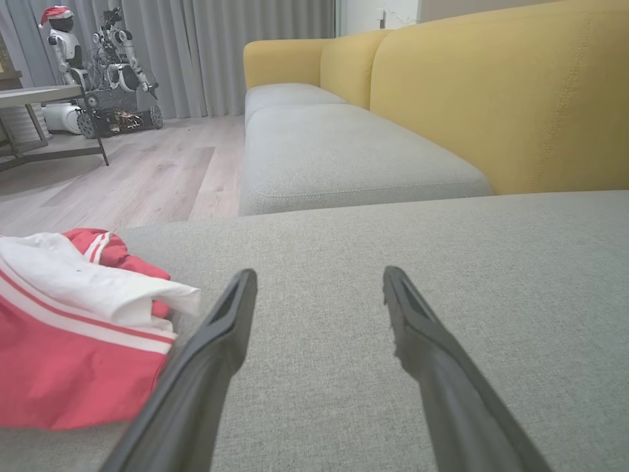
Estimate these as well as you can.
Please tell me the depth of the surface at 171,387 as seen from the camera.
(A) 2.5in (B) 1.5in (C) 4.2in
-> (A)
Say how far the surface at 542,100 is from the surface at 580,412.
(A) 25.3in (B) 13.3in
-> (A)
What distance is the surface at 25,218 from the camera at?
(A) 96.8in (B) 54.2in (C) 17.0in (D) 30.4in
-> (B)
Taking the surface at 216,348 as the closer one, how much farther is the surface at 392,431?
(A) 25.5in (B) 8.1in (C) 4.6in (D) 14.4in
-> (C)
